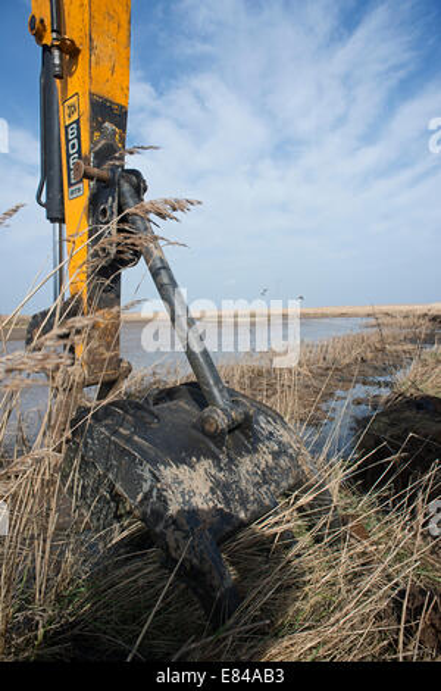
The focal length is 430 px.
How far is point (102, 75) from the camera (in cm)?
158.2
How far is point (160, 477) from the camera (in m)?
0.903
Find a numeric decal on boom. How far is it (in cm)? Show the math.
Position in the image: (72, 143)
Edges: (72, 96), (74, 197)
Span in pixels = √((74 − 72)² + (197 − 96)²) = 101 px
Physical span ≈ 38.9 cm
Distance = focal length × physical span / span in pixels = 430 × 38.9 / 101 = 165.6 cm
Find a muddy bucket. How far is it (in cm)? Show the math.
Position in the image: (188, 478)
Edges: (74, 431), (335, 525)
Span in pixels = √((335 − 74)² + (525 − 431)²) = 277 px
Physical span ≈ 63.6 cm
Distance = focal length × physical span / span in pixels = 430 × 63.6 / 277 = 98.7 cm
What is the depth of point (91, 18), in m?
1.525
